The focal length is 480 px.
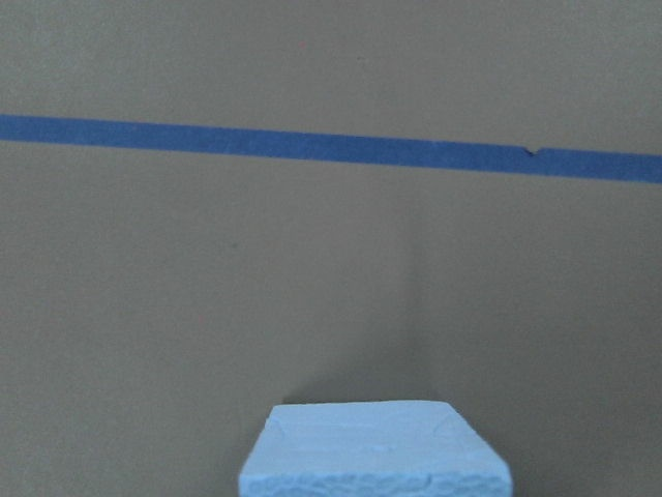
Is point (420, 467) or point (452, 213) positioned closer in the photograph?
point (420, 467)

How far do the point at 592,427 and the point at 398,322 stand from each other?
7.6 centimetres

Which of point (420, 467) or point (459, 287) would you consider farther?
point (459, 287)

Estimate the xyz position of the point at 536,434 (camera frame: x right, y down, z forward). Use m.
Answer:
(0.073, 0.065, 0.169)

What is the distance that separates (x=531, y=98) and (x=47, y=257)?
0.192 m

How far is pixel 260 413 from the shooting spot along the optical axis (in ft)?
0.579

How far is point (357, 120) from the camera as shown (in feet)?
0.589

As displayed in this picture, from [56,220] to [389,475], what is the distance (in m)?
0.155

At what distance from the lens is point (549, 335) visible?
171 millimetres

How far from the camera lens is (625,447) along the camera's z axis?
0.167 m

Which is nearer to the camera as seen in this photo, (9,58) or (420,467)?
(420,467)

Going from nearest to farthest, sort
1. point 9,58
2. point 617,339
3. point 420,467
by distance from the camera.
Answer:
point 420,467
point 617,339
point 9,58

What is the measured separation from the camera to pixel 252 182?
0.593 ft

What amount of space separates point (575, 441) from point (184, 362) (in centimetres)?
14.3

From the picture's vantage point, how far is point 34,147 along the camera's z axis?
0.188 metres

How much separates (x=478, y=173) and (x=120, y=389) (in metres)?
0.155

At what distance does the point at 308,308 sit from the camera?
0.177m

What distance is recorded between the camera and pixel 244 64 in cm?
18.3

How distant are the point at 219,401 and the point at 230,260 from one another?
0.052 m

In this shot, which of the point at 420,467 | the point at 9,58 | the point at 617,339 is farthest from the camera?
the point at 9,58

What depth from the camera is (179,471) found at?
0.177 metres

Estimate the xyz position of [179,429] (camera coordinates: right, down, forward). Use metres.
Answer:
(-0.056, 0.066, 0.178)

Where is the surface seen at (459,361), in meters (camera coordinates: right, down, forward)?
(0.046, 0.040, 0.172)
